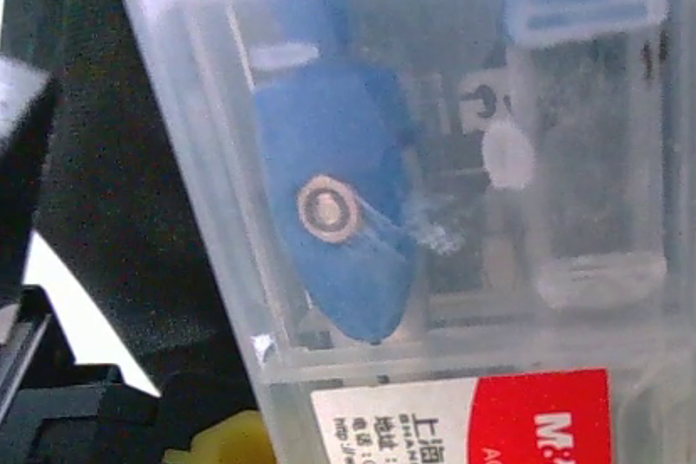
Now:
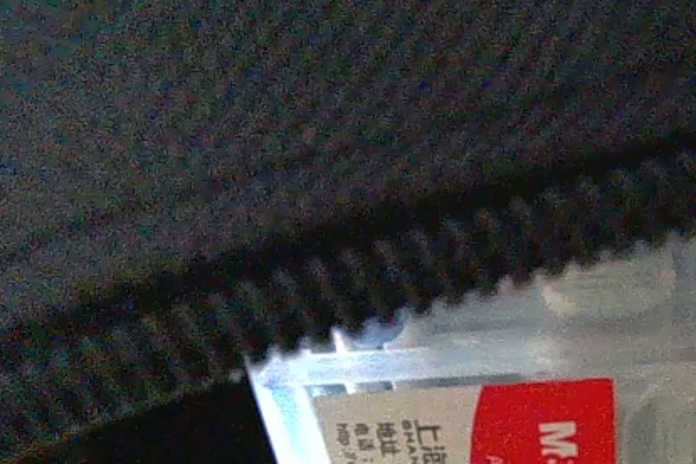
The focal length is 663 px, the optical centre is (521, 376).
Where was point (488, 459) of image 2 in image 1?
moved
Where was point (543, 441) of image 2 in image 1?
moved
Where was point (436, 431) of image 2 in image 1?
moved
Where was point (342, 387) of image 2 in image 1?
moved
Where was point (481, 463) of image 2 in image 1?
moved
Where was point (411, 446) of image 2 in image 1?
moved
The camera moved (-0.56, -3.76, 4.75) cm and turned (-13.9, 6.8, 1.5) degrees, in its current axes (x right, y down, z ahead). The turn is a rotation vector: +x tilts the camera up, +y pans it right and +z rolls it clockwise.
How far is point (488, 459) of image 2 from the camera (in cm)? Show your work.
Match in image 1: it moved, so can't triangulate
Depth by eye ≈ 6.3 cm
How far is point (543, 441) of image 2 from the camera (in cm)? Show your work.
Match in image 1: it moved, so can't triangulate
Depth by eye ≈ 6.3 cm
